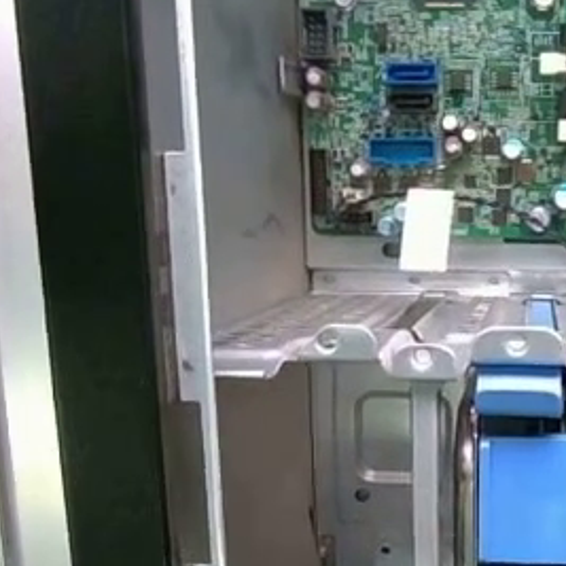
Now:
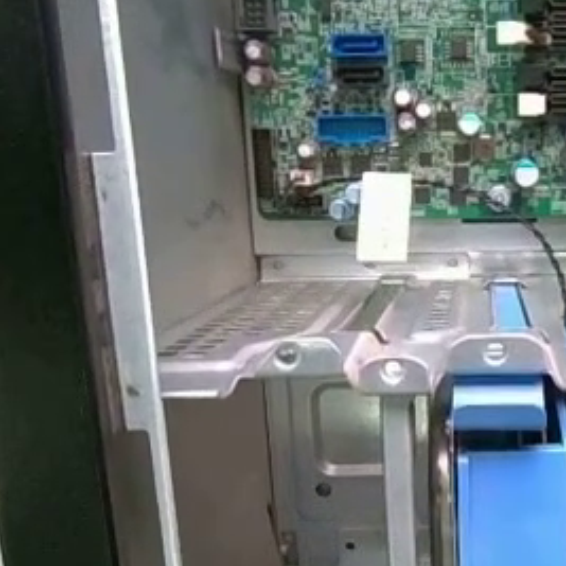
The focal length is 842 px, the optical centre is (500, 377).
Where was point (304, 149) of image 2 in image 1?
[356, 169]
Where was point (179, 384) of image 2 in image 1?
[230, 366]
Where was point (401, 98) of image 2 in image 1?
[449, 123]
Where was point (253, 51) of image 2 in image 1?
[313, 78]
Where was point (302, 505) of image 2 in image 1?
[341, 509]
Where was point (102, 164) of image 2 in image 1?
[173, 162]
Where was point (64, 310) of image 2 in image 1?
[132, 289]
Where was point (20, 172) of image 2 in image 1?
[101, 166]
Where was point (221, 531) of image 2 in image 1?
[263, 522]
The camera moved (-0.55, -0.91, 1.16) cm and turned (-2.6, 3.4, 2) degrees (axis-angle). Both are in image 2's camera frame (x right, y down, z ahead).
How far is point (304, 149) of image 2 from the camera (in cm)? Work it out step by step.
In image 1: (356, 169)
Lens distortion: small
With the camera's turn undone = (356, 169) rotated by (2.6, -3.4, -2) degrees = (294, 131)
Parallax in y = 131 - 149 = -18 px
Pixels from centre = 131 - 377 = -246 px
Depth = (focal length × move down - pixels from centre × move ahead) / parallax = (842 × (-0.91) - (-246) × 1.16) / (-18) = (-766.22 - (-285.36)) / (-18) = -480.86 / (-18) = 26.7 cm
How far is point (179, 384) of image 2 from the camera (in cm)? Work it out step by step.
In image 1: (230, 366)
Lens distortion: small
With the camera's turn undone = (230, 366) rotated by (2.6, -3.4, -2) degrees = (172, 338)
Parallax in y = 338 - 384 = -46 px
Pixels from centre = 338 - 377 = -39 px
Depth = (focal length × move down - pixels from centre × move ahead) / parallax = (842 × (-0.91) - (-39) × 1.16) / (-46) = (-766.22 - (-45.24)) / (-46) = -720.98 / (-46) = 15.7 cm
